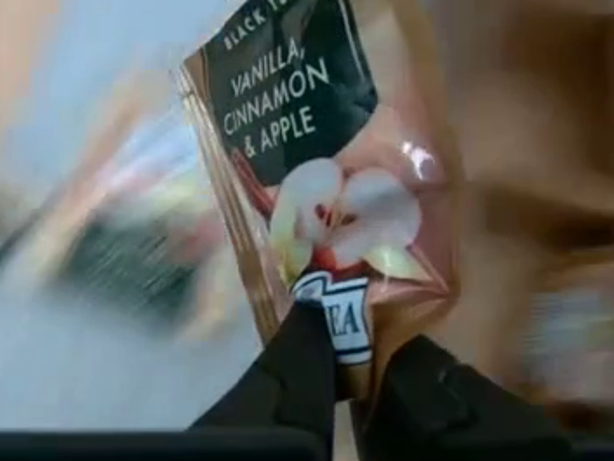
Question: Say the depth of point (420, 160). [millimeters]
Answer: 88

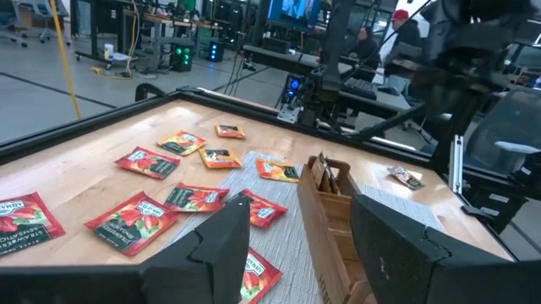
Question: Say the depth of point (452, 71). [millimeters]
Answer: 405

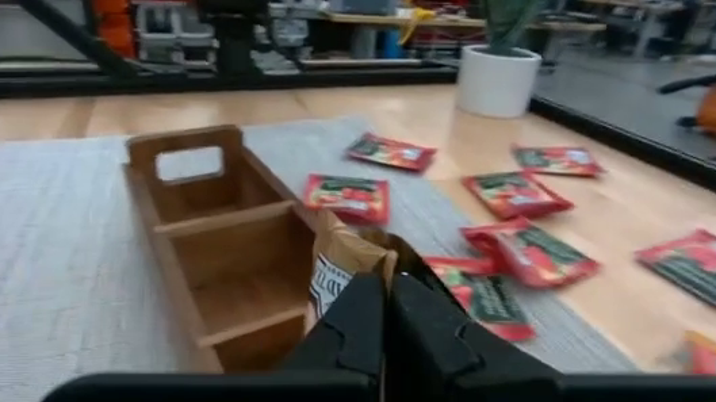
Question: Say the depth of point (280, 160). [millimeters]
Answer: 392

